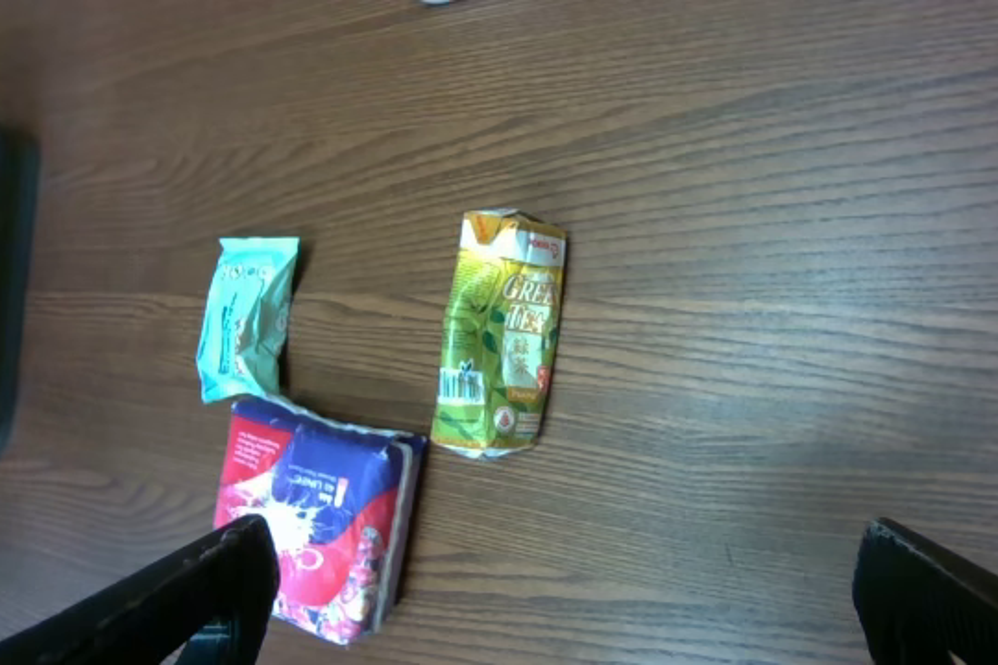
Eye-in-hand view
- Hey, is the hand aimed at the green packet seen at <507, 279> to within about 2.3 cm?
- no
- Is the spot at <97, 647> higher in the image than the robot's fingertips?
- No.
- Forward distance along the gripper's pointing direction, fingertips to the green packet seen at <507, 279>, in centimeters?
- The green packet seen at <507, 279> is 23.9 cm ahead.
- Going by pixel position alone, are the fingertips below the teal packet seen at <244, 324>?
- Yes.
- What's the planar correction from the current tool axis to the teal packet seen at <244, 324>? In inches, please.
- The in-plane displacement from the gripper axis to the teal packet seen at <244, 324> amounts to 9.0 in left and 4.0 in down.
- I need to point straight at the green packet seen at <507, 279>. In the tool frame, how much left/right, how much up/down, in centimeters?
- The alignment correction needed for the green packet seen at <507, 279> in the gripper's own frame is 3.2 cm left and 4.1 cm down.
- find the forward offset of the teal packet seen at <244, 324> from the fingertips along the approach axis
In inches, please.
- 12.4 in more.
